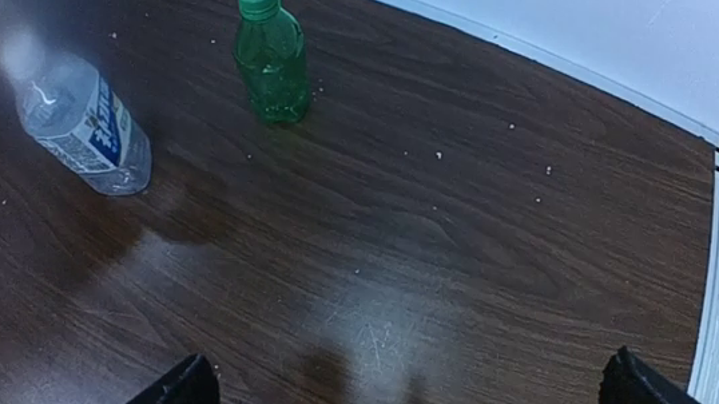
Question: With the camera held level facing south, which way from centre lies the white cap located at (20, 52), east or west?
Answer: east

Question: Suppose the small green bottle located at (270, 39) and the white cap located at (20, 52) trade spots. Would the small green bottle located at (270, 39) then be the one farther right in the image?
Answer: no

Question: With fake shallow focus locked on the nearest part of the scene, which of the small green bottle located at (270, 39) or the white cap located at (20, 52) would look softer?
Answer: the small green bottle

